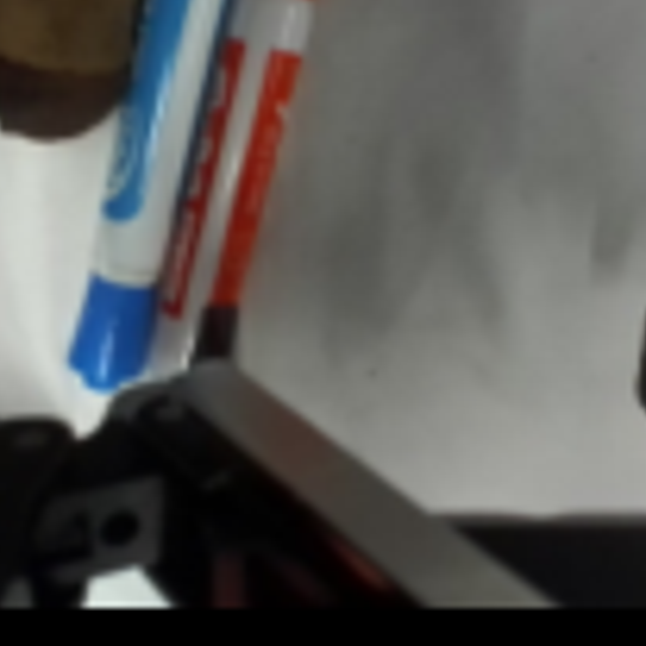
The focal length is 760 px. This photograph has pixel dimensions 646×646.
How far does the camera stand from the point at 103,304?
6.65 inches

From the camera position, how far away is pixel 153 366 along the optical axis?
7.07 inches

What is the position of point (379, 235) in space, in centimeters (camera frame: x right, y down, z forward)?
(1.3, -2.0, 17.5)

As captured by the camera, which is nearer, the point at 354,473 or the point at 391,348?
the point at 354,473

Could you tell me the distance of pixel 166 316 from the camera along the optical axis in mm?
176

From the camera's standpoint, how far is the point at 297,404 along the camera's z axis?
0.619 feet

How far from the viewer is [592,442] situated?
19.5 centimetres

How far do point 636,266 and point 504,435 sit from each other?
5.2cm

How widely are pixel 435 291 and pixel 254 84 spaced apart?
0.210 ft

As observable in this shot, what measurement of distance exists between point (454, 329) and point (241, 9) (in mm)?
89

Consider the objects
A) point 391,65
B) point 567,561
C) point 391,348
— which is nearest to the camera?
point 567,561

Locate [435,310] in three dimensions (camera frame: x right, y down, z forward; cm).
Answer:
(2.7, -0.3, 18.2)

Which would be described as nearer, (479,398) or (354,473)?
(354,473)

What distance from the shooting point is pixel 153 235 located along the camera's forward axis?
0.17m

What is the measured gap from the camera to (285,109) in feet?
0.53

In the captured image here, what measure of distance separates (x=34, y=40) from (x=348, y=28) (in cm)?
6.7

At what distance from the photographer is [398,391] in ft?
0.62

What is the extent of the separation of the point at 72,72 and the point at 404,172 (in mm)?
76

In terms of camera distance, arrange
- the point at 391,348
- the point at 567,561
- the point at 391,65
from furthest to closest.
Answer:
the point at 391,348, the point at 391,65, the point at 567,561

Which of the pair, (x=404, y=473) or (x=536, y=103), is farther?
(x=404, y=473)

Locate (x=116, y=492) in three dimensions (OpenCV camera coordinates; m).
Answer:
(-0.027, 0.022, 0.101)

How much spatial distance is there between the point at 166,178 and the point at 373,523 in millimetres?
103

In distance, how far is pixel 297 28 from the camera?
0.15 metres
